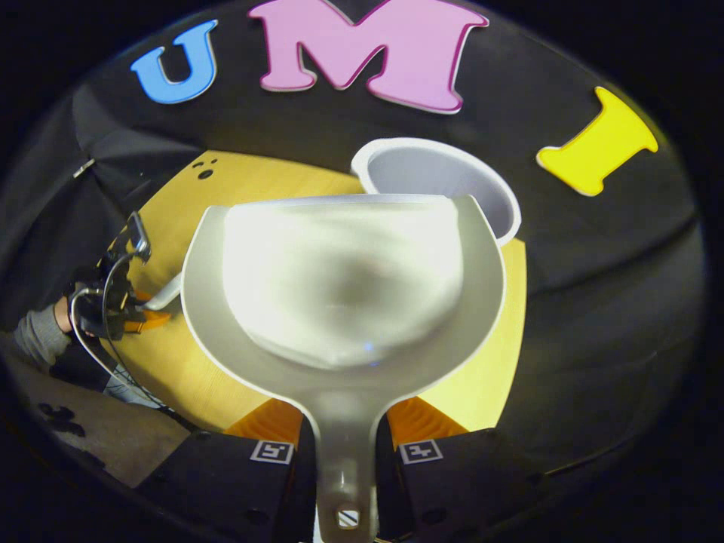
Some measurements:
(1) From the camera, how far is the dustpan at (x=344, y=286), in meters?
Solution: approx. 0.17 m
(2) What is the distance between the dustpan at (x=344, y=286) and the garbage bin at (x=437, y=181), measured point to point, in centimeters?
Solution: approx. 33 cm
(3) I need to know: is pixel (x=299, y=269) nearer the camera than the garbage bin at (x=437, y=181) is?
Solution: yes
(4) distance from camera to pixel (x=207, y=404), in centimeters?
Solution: approx. 31 cm
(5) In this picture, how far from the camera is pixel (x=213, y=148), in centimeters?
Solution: approx. 64 cm
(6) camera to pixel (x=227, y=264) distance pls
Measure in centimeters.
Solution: approx. 17 cm
